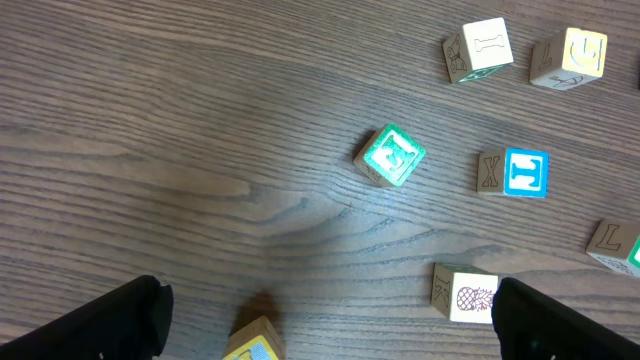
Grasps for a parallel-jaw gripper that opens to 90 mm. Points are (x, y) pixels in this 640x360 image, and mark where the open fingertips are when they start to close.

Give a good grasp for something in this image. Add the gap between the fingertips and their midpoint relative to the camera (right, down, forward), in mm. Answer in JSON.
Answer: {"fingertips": [[441, 239], [462, 336]], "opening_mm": 69, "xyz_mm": [91, 74, 226]}

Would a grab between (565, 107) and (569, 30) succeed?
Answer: Yes

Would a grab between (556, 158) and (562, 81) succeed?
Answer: No

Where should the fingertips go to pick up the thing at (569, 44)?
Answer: [[553, 114], [564, 20]]

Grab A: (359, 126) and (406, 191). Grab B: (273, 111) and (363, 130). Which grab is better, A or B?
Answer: A

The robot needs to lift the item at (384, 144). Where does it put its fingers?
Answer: [[352, 133], [411, 183]]

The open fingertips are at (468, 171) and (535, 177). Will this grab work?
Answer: Yes

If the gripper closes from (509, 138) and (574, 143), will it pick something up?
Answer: No

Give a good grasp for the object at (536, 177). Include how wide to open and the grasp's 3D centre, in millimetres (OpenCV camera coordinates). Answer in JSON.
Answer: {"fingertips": [[501, 140], [503, 208]], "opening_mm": 49, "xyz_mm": [131, -5, 233]}

